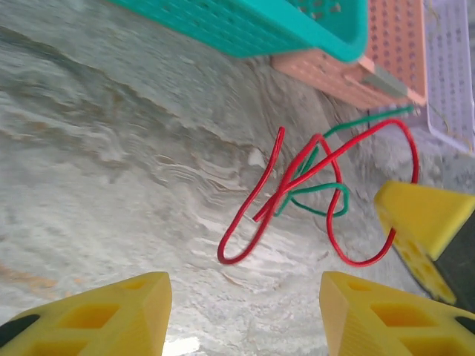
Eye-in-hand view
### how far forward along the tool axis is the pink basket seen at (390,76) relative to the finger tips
9.4 inches from the fingertips.

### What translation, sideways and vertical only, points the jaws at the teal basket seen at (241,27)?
Needs 0.1 inches to the left and 3.1 inches up to point at the teal basket seen at (241,27).

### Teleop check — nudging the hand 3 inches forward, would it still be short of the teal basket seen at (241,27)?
Yes.

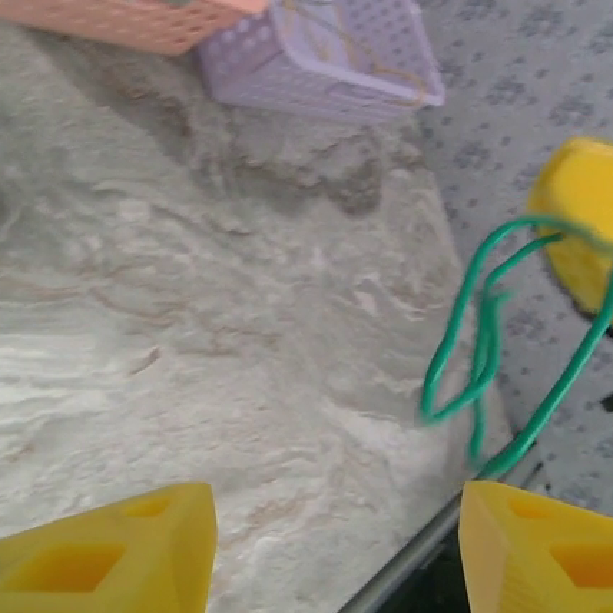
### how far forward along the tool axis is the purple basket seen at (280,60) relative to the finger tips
13.1 inches from the fingertips.

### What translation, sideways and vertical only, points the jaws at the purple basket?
Needs 1.5 inches to the left and 2.2 inches up to point at the purple basket.

